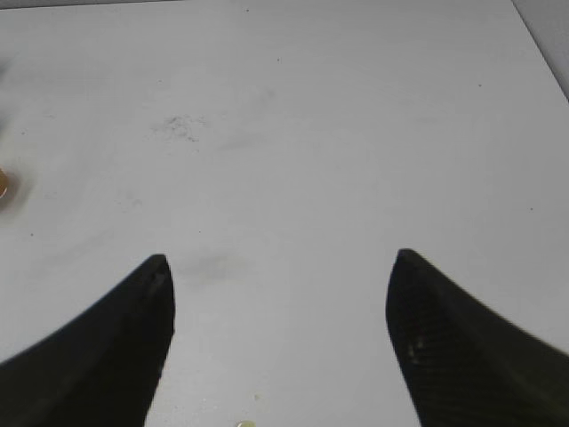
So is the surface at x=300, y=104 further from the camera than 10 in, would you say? Yes
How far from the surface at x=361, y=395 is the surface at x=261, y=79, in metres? Roughly 0.366 m
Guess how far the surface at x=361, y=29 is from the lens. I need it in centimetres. Roughly 57.8 cm
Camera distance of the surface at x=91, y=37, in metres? Roughly 0.598 m
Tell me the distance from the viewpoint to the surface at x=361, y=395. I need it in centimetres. Roughly 31.0 cm
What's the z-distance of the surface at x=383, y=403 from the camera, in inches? Roughly 12.1 in
